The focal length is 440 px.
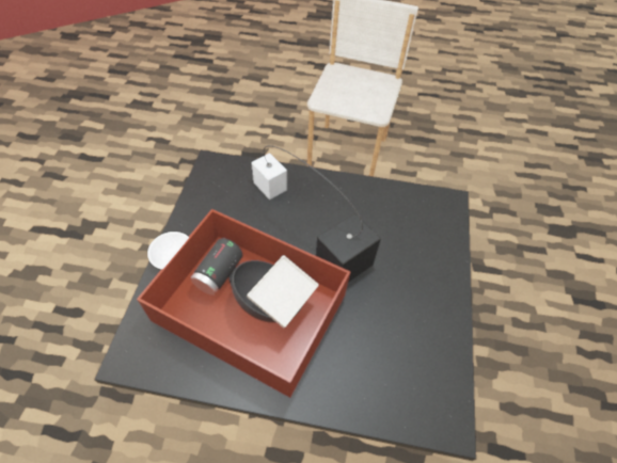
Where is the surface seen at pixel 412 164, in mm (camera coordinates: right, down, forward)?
(640, -410, 2731)

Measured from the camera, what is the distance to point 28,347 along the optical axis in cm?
198.2

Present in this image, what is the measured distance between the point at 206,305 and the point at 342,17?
5.938 feet

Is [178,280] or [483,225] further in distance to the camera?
[483,225]

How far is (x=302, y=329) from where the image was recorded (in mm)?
1097

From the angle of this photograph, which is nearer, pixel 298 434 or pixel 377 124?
pixel 298 434

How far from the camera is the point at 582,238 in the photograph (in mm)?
2442

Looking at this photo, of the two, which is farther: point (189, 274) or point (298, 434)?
point (298, 434)

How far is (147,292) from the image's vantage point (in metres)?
1.025

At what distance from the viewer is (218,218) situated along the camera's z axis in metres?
1.170

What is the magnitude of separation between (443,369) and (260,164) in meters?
0.744

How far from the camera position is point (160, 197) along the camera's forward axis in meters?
2.515

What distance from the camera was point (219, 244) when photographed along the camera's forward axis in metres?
1.130

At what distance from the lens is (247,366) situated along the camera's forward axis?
975mm

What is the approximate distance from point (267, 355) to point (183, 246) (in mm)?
338

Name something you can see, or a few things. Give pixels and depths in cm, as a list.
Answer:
- tray [282, 291]: 104.5 cm
- bowl [165, 248]: 121.9 cm
- jar [217, 266]: 109.5 cm

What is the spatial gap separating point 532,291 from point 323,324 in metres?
1.639

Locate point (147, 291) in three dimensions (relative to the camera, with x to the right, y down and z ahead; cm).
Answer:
(-37.5, 14.1, 102.3)
